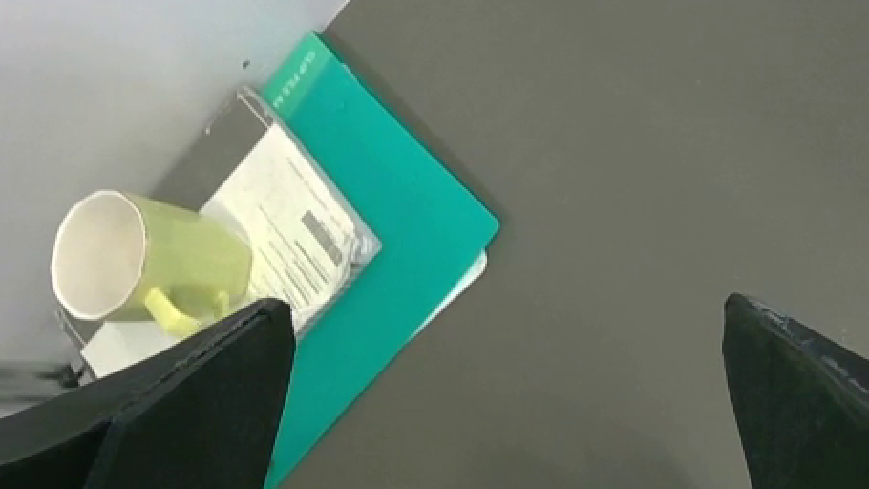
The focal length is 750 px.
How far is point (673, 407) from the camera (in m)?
0.426
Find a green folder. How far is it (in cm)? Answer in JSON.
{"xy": [432, 226], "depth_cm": 51.0}
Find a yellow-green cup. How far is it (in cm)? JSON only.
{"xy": [155, 241], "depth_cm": 46.4}
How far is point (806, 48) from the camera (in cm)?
44.0
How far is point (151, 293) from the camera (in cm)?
46.1
